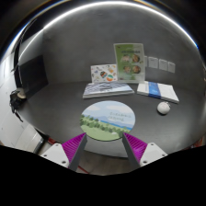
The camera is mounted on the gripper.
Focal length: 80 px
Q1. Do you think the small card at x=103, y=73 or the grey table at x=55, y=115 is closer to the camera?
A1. grey table

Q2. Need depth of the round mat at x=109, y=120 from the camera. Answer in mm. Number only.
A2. 295

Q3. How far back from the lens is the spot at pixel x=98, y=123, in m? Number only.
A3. 0.283

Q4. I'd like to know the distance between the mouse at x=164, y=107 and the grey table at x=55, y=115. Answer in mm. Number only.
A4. 507

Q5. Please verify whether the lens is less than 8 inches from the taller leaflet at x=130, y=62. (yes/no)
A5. No.

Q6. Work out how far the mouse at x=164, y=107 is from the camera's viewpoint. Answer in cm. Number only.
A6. 27.4

